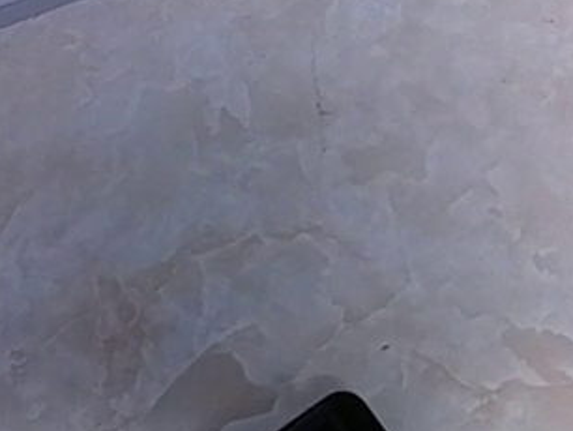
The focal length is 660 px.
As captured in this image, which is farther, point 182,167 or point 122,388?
point 182,167

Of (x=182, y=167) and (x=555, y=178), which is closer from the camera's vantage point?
(x=555, y=178)

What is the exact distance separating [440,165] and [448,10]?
2.90 inches

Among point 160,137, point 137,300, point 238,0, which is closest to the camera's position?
point 137,300

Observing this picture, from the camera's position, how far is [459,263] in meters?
0.22

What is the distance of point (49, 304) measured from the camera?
0.24m

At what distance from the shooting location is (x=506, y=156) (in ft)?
0.76

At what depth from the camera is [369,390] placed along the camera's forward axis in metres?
0.21

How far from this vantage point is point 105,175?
0.25 meters

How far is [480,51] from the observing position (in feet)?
0.83

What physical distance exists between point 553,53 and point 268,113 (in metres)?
0.12

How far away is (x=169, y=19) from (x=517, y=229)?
0.557ft

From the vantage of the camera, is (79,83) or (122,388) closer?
(122,388)

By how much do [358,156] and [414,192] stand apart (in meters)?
0.03

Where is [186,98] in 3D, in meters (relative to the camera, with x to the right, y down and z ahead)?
(-0.040, -0.047, 0.262)

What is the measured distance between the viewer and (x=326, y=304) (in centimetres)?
22.1

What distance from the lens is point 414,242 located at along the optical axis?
225 mm

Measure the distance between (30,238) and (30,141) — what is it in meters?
0.04

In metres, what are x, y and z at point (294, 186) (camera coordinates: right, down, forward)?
(0.003, -0.011, 0.240)

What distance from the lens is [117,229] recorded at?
0.801ft

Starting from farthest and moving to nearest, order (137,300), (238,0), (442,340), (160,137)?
(238,0)
(160,137)
(137,300)
(442,340)

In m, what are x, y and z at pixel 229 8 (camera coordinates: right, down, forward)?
(-0.025, -0.090, 0.278)
